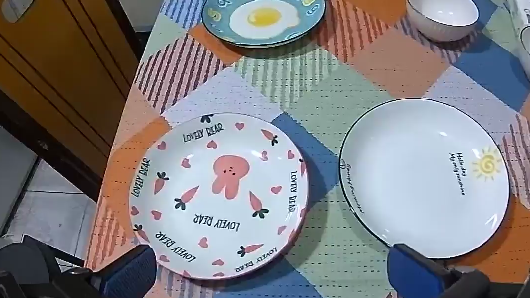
Across, is the rabbit plate bigger than 0.5m? Write 1 for yes and 0 for no. 0
